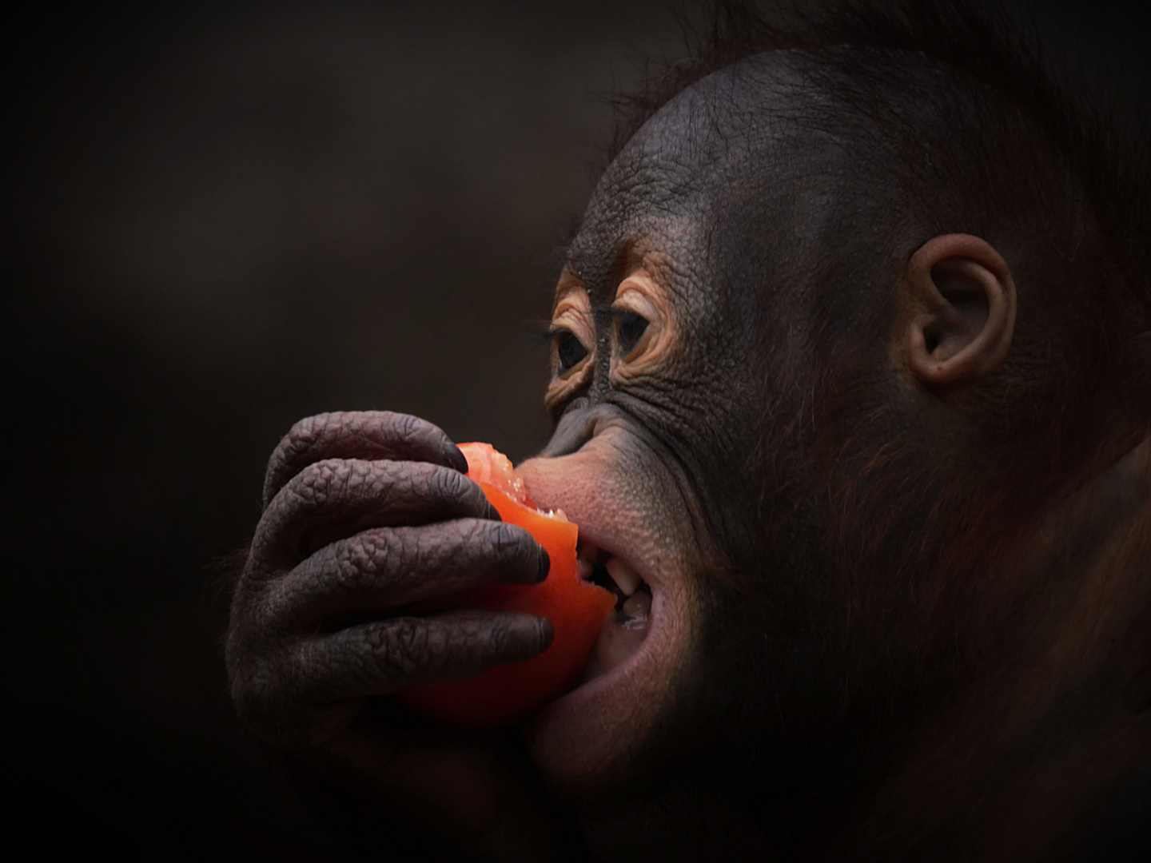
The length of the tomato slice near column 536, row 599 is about 0.063 m.
